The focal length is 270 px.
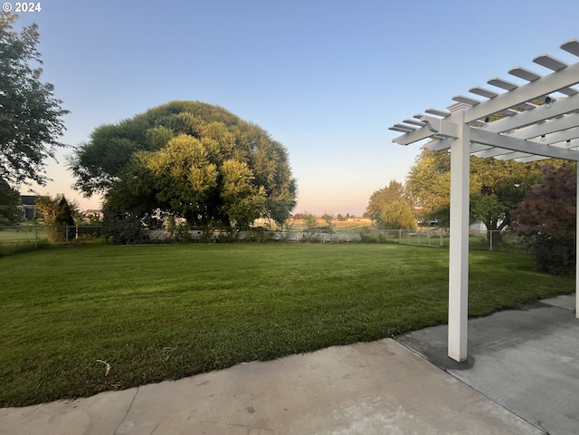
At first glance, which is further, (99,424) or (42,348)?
(42,348)

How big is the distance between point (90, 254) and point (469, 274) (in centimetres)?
1160

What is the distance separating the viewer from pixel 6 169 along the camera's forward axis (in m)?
10.8

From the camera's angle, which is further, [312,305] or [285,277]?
[285,277]

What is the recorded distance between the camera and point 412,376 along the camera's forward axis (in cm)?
216

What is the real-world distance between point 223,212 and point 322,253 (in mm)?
7734

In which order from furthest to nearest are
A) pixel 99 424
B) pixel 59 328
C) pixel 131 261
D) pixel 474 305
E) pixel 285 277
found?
pixel 131 261, pixel 285 277, pixel 474 305, pixel 59 328, pixel 99 424

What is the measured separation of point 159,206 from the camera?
15.7 metres

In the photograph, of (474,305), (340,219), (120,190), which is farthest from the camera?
(340,219)

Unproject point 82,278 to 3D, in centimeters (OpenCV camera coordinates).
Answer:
(-426, 126, 554)

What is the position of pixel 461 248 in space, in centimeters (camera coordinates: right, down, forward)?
(153, 28, 239)

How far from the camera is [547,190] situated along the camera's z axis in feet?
20.5

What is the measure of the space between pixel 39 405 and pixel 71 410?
0.25 m

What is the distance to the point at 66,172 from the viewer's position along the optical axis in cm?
1515

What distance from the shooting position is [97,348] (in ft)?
8.32

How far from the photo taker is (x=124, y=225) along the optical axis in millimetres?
13469

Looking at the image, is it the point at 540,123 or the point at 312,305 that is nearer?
the point at 540,123

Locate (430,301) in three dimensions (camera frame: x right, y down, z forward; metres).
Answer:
(2.16, 1.29, 4.13)

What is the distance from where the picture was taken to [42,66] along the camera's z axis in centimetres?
1113

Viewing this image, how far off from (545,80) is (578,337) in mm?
2829

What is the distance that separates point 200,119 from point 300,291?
1729 cm

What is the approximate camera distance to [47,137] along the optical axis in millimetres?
11516

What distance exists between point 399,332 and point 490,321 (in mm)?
1390
